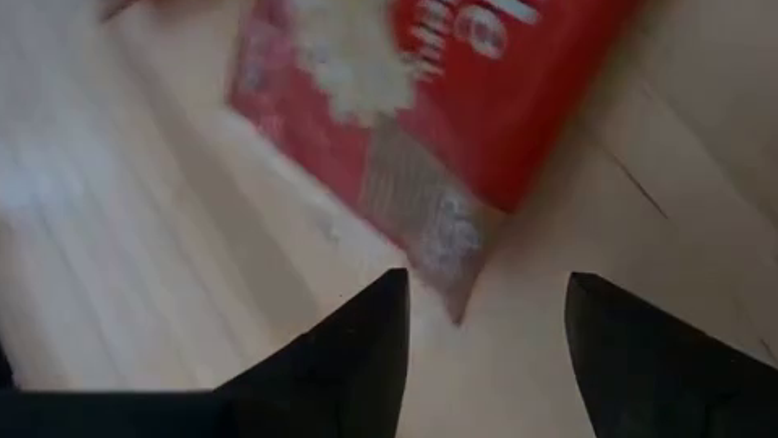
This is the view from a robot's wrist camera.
You point straight at the popcorn bag at (440, 13) after moving 12 mm left and 55 mm up.
In the pointing direction, the distance still to close between the jaws and the popcorn bag at (440, 13) is 21 mm.
